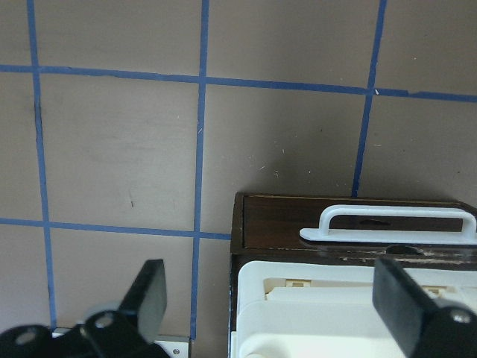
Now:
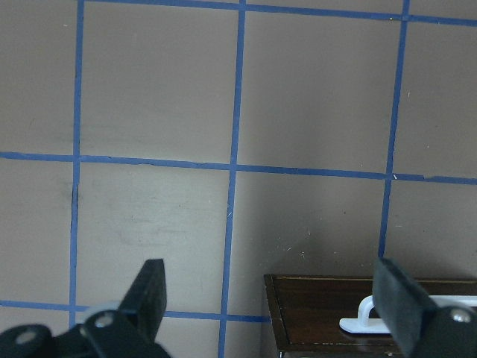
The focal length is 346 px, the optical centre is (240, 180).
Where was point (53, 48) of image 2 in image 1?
out of view
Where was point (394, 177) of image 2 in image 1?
[376, 92]
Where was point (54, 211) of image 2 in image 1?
[17, 126]
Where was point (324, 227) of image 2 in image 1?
[299, 146]
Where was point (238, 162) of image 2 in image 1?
[207, 75]
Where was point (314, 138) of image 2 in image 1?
[291, 47]
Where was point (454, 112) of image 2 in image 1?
[448, 19]
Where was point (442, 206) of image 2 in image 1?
[425, 124]
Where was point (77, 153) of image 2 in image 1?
[35, 63]
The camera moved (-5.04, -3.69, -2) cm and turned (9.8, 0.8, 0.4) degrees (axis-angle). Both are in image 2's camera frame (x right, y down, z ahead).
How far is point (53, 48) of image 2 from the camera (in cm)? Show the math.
Same point in image 1: out of view, so can't triangulate
Estimated depth ≈ 52.4 cm
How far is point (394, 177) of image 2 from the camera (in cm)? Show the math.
Same point in image 1: (376, 92)
Lens distortion: small
With the camera's turn undone = (376, 92) rotated by (-9.8, -0.8, -0.4) degrees = (366, 152)
Disparity in x = 366 − 394 = -28 px
Pixels from centre = 366 − 240 = 126 px
Depth = (focal length × move right − pixels from centre × move ahead) ÷ disparity = (346 × (-5.04) − 126 × (-2)) ÷ (-28) = (-1743.84 − (-252)) ÷ (-28) = -1491.84 ÷ (-28) = 53.3 cm
